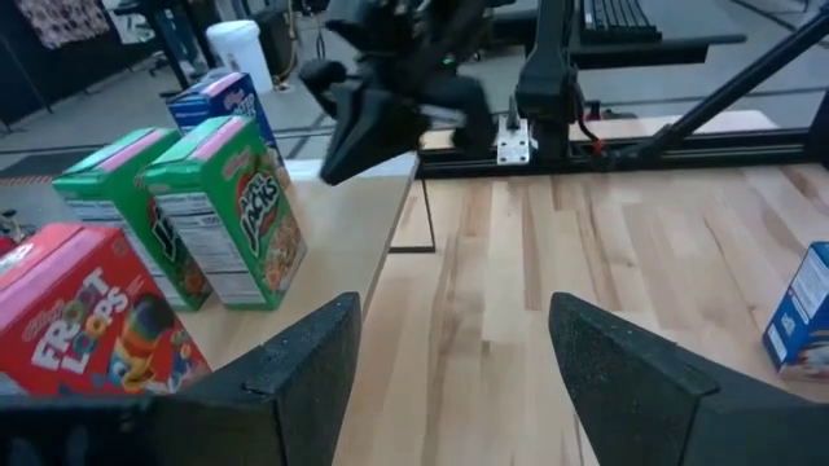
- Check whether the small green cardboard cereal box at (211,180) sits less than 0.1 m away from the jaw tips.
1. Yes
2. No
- 2.
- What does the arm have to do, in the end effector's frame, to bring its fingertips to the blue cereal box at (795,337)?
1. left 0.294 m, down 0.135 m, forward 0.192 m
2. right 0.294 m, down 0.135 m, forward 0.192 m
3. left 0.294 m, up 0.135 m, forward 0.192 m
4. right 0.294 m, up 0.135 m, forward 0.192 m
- 2.
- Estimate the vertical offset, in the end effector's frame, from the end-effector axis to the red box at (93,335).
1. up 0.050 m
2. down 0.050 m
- 2.
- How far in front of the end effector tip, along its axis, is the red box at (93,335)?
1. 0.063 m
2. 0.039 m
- 1.
